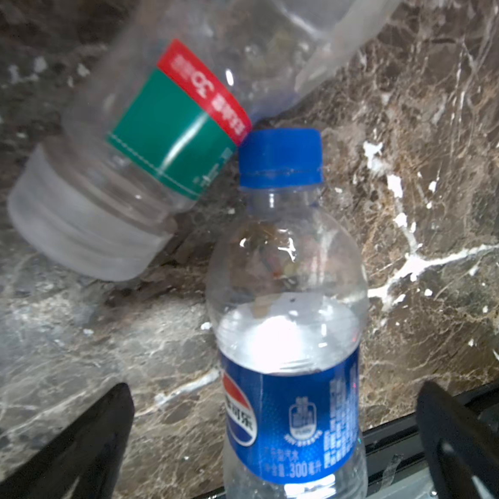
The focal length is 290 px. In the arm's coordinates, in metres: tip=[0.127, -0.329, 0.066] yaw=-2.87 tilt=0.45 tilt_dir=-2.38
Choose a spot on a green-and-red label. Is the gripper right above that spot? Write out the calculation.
Green-and-red label: at (170, 125)
Where the gripper would land: (273, 397)
Gap right in the image ≈ -0.025 m
Gap up in the image ≈ 0.079 m
Image right, in the arm's axes = (cos(yaw), sin(yaw)) = (cos(-2.87), sin(-2.87)) = (-0.963, -0.268)
Image up, in the arm's axes = (-sin(yaw), cos(yaw)) = (0.268, -0.963)
Move = gap right * image right + gap up * image up = -0.025 * (-0.963, -0.268) + 0.079 * (0.268, -0.963) = (0.045, -0.069) m
Target = tip + move = (0.127, -0.329) + (0.045, -0.069) = (0.172, -0.398) m
Distance to move = sqrt(0.045^2 + (-0.069)^2) = 0.082 m
Lined up (within 0.02 m)? 0.082 >= 0.02, so no
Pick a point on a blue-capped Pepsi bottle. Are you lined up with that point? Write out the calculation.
Blue-capped Pepsi bottle: at (289, 341)
Where the gripper would land: (273, 397)
Gap right in the image ≈ 0.004 m
Gap up in the image ≈ 0.019 m
Image right, in the arm's axes = (cos(yaw), sin(yaw)) = (cos(-2.87), sin(-2.87)) = (-0.963, -0.268)
Image up, in the arm's axes = (-sin(yaw), cos(yaw)) = (0.268, -0.963)
Move = gap right * image right + gap up * image up = 0.004 * (-0.963, -0.268) + 0.019 * (0.268, -0.963) = (0.001, -0.019) m
Target = tip + move = (0.127, -0.329) + (0.001, -0.019) = (0.128, -0.348) m
Distance to move = sqrt(0.001^2 + (-0.019)^2) = 0.019 m
Lined up (within 0.02 m)? 0.019 < 0.02, so yes
